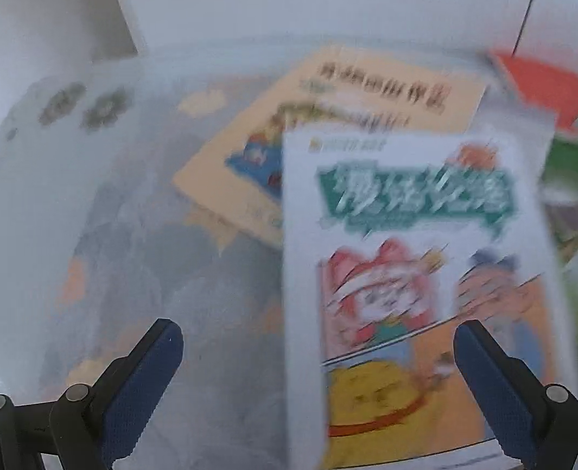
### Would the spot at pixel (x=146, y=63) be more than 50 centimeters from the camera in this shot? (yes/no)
No.

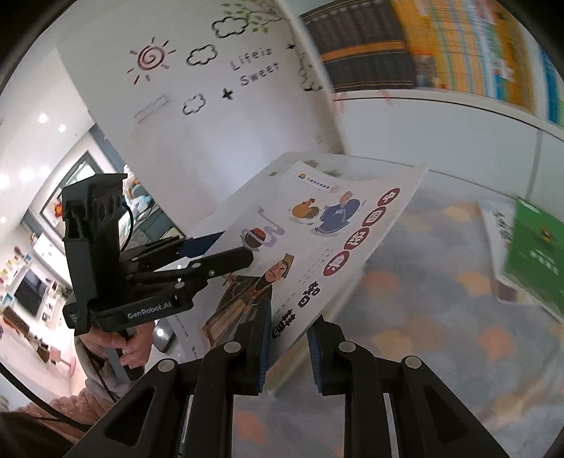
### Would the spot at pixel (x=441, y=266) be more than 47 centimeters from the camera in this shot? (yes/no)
No.

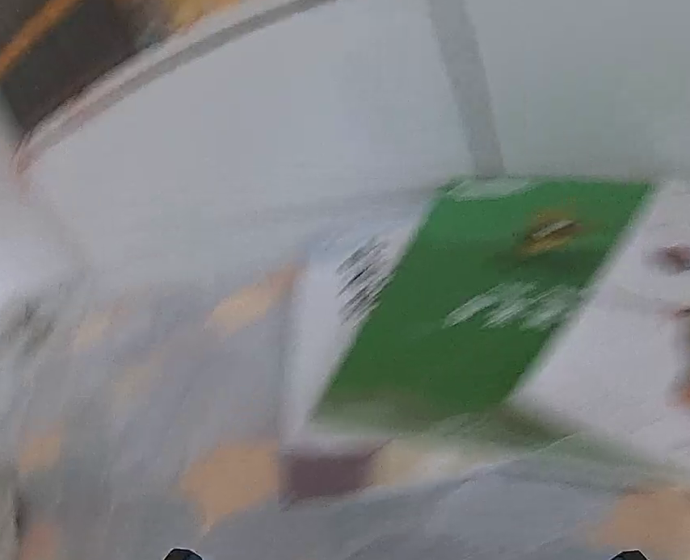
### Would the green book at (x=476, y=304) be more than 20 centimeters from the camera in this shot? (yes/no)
Yes.

